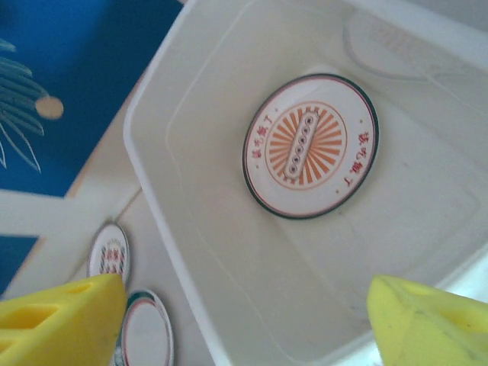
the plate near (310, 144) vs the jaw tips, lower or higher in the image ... higher
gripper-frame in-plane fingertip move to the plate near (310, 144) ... right: 0.080 meters; down: 0.052 meters
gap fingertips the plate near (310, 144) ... 0.301 meters
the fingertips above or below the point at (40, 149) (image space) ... below
